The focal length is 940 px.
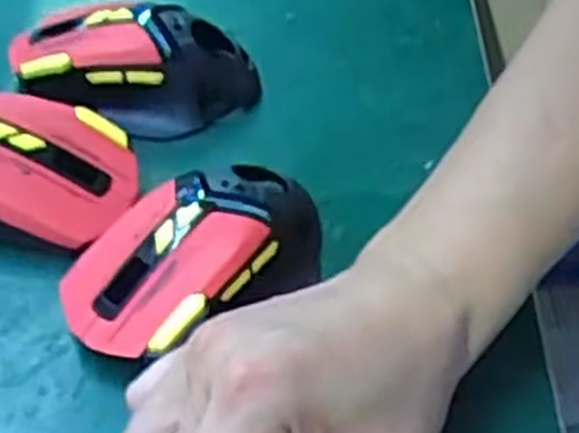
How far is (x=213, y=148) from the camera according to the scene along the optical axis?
1.481 feet

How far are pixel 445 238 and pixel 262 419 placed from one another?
109 millimetres

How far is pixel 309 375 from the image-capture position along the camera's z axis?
0.962ft

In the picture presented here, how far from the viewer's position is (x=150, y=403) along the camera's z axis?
33.1 centimetres

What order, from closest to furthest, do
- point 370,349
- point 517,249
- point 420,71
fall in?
point 370,349, point 517,249, point 420,71

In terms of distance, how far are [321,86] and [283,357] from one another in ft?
0.74

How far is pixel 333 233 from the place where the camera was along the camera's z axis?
0.42 meters

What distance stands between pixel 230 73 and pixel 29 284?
0.492 ft

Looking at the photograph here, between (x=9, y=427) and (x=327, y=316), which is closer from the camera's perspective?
(x=327, y=316)

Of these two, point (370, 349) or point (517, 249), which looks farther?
point (517, 249)

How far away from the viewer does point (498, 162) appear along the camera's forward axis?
14.16 inches

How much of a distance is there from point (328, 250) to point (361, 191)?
40 mm

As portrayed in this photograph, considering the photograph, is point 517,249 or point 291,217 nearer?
point 517,249

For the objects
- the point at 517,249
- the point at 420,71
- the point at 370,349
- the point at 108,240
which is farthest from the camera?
the point at 420,71

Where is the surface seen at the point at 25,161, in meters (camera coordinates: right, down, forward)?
(-0.111, -0.023, 0.400)

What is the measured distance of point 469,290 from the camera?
33.5 cm

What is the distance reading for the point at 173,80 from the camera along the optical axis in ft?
1.50

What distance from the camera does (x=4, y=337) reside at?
0.38 m

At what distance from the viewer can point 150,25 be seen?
46.3 cm

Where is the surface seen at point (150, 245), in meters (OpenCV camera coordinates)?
(-0.054, 0.011, 0.370)

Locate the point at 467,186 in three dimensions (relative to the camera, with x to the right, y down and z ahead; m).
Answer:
(0.069, -0.012, 0.359)

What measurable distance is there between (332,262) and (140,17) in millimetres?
159

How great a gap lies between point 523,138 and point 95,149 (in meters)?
0.18
